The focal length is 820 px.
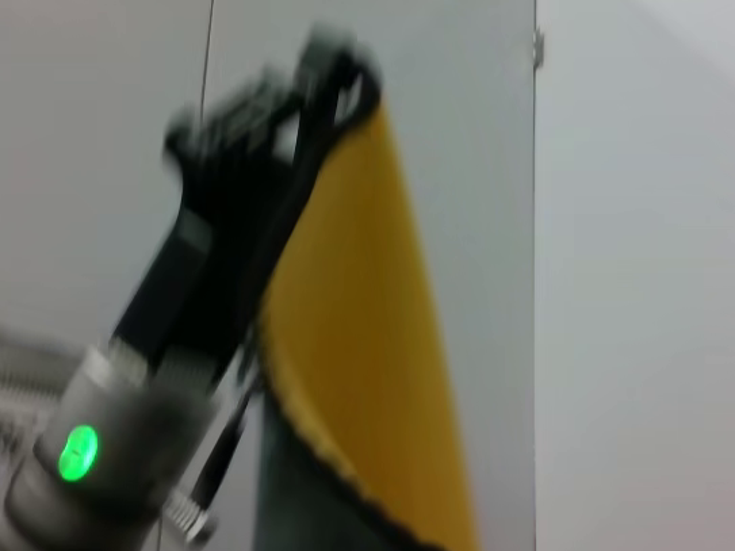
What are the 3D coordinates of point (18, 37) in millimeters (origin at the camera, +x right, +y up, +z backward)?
(-325, 222, -771)

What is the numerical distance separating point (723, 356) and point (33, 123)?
666 mm

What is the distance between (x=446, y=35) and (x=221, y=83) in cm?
31.0

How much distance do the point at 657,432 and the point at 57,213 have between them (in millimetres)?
601

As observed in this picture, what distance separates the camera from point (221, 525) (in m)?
0.744

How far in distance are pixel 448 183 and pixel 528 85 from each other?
0.668 feet

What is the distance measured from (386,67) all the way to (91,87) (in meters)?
0.340

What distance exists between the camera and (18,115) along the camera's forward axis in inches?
29.69

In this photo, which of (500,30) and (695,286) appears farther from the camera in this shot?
(500,30)

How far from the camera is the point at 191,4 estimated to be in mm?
861

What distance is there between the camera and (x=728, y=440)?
733mm

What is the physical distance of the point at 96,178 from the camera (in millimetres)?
772

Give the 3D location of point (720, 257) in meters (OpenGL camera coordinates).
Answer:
(0.333, 0.017, -0.780)

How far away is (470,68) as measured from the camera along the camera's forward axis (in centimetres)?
102.5

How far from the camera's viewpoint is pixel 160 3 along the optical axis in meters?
0.845

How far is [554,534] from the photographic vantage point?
883 mm

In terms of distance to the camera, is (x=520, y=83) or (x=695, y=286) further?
(x=520, y=83)

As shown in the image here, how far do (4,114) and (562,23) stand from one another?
0.680 meters

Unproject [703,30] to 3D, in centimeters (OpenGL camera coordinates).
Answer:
(34.6, 25.3, -85.7)

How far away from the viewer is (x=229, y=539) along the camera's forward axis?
744 mm
